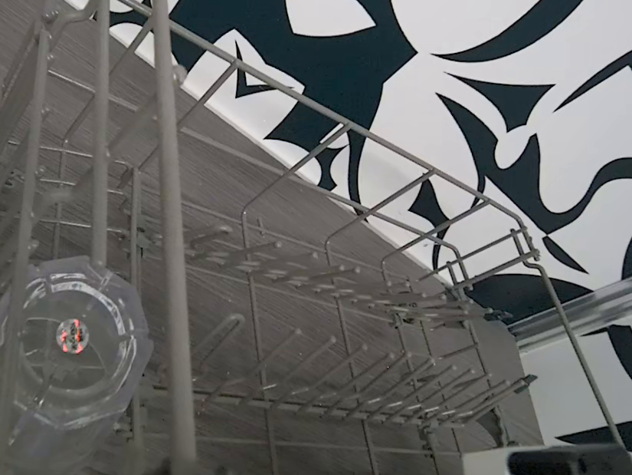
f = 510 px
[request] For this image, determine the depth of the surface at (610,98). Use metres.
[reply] 0.652
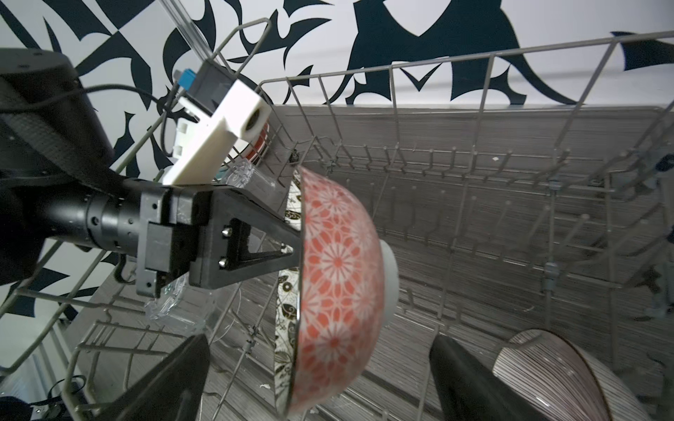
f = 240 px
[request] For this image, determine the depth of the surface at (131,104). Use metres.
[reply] 0.598
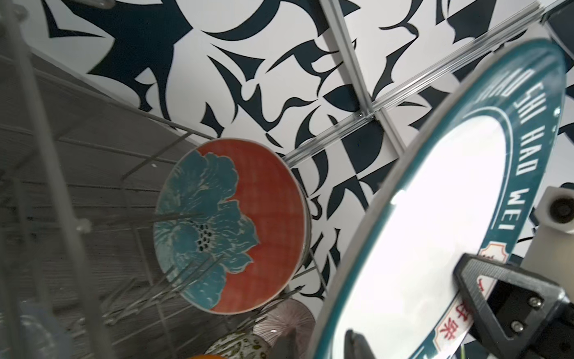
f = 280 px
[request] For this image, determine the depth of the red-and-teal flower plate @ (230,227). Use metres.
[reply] 0.384
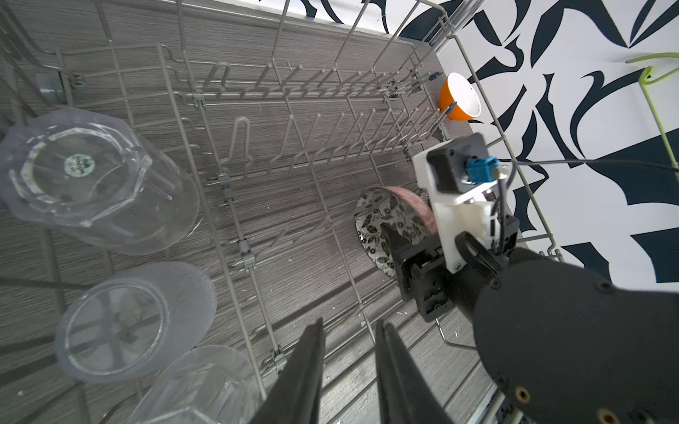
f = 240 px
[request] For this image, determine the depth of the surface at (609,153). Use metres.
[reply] 0.502
